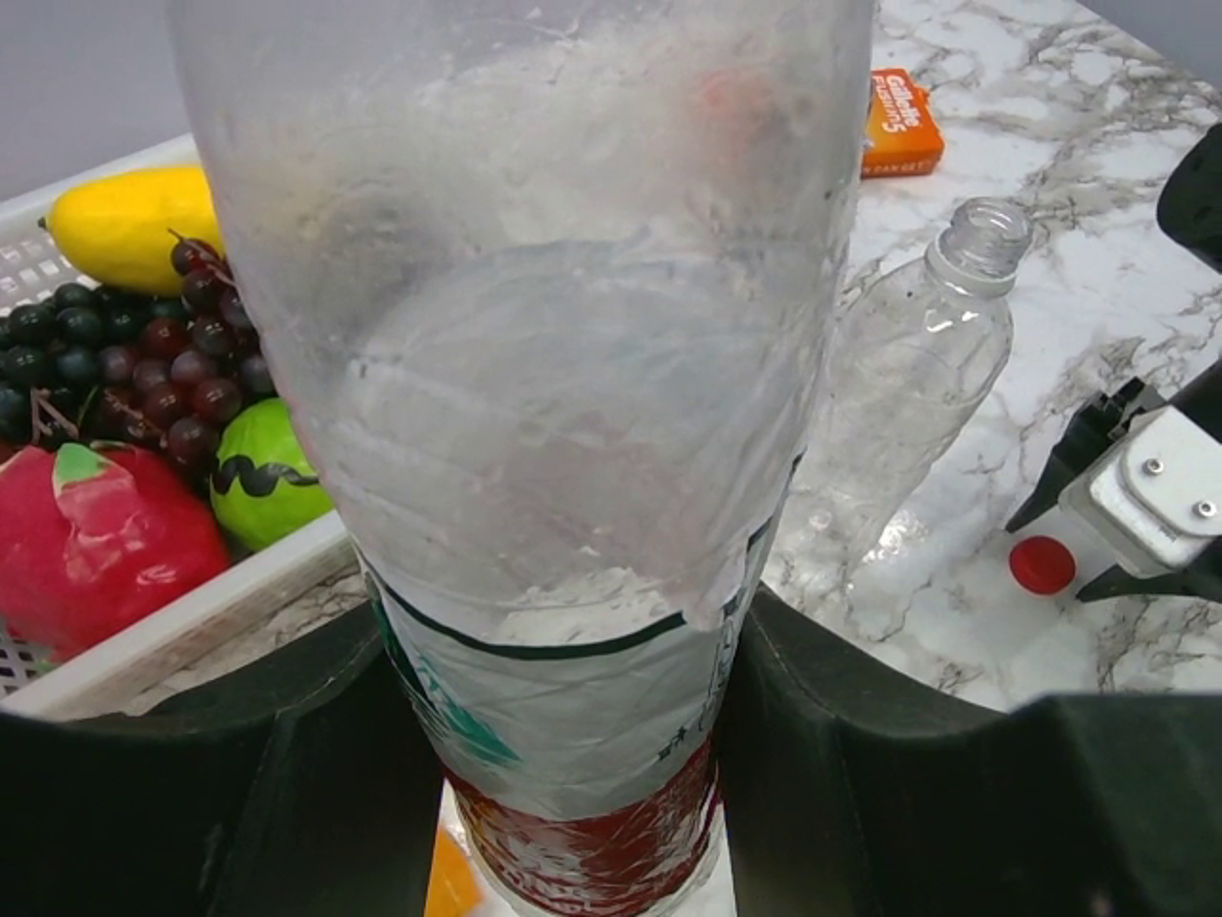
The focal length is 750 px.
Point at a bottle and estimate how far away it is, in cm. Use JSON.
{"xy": [919, 352], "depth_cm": 27.9}
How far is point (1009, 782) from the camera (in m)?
0.038
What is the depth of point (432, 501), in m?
0.060
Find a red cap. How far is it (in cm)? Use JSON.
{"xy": [1041, 564], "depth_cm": 40.8}
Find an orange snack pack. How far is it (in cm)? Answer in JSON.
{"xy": [905, 144], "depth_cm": 56.2}
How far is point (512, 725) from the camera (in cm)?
7.6
